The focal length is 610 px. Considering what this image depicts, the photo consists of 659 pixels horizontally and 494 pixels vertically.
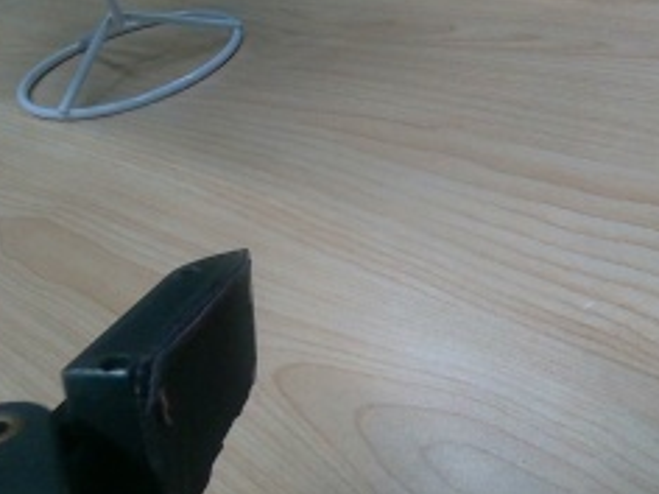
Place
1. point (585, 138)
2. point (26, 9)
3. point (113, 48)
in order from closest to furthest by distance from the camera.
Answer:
point (585, 138), point (113, 48), point (26, 9)

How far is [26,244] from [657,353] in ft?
0.787

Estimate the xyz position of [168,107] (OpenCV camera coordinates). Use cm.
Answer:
(-8.3, -7.3, 33.6)

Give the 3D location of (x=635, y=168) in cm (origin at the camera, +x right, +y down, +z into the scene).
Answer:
(11.0, -2.8, 20.6)

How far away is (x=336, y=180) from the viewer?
24.7 cm

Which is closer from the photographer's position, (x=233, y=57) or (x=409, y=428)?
(x=409, y=428)

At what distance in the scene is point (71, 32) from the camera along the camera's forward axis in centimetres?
47.5

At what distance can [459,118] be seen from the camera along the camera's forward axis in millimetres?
260

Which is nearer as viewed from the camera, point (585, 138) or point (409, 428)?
point (409, 428)

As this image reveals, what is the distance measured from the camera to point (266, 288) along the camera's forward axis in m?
0.208

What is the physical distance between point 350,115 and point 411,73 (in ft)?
0.146

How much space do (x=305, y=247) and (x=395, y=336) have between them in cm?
5.6

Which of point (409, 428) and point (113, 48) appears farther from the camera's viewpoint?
point (113, 48)

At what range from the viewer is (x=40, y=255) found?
0.844 feet

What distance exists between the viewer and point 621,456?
0.131 m

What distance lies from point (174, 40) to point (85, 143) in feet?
0.405

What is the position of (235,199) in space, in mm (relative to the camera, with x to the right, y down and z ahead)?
(-37, -19, 254)

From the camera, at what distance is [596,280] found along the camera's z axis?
0.173 metres

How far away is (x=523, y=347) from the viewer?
6.36 inches

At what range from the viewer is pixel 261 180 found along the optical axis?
10.24 inches

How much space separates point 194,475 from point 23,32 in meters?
0.515

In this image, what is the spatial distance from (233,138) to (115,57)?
16.5cm

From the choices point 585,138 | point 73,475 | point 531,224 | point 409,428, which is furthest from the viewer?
point 585,138
